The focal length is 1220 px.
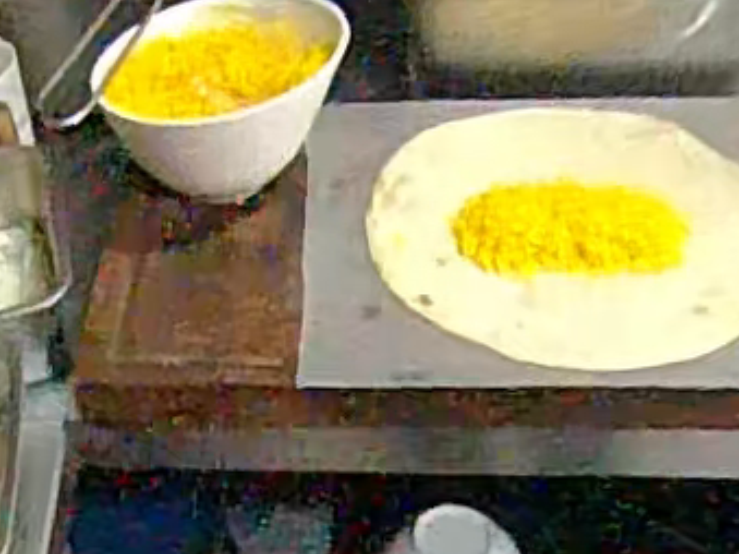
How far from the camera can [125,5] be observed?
0.847 meters

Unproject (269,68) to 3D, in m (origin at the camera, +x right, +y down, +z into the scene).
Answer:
(-0.072, -0.149, 0.860)

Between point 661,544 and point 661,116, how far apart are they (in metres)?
0.483

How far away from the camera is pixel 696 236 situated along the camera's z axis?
2.702 ft

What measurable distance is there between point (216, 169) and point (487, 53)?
10.42 inches

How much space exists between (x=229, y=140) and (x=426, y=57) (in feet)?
0.702

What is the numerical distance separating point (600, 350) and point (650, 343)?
1.23 inches

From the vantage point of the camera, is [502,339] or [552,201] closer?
[502,339]

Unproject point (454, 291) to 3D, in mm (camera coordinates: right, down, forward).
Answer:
(53, 9, 781)

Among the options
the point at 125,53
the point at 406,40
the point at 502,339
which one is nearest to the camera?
the point at 502,339

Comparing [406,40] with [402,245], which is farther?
[406,40]

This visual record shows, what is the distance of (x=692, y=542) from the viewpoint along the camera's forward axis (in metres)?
1.211

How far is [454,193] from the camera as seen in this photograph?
2.803ft

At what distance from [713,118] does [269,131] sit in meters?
0.332

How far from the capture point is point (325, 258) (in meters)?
0.806

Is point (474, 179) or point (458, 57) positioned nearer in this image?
point (474, 179)

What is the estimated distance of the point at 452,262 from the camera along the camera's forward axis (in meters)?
0.799

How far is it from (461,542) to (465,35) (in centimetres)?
46.6

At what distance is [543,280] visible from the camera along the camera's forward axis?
0.785 m

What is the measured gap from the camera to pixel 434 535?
113.7 centimetres

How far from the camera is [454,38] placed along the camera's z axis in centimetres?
97.8

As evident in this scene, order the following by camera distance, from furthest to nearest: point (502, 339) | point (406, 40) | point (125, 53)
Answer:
point (406, 40) > point (125, 53) > point (502, 339)

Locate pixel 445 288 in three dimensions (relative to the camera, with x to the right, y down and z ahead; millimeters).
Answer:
(48, 7, 783)
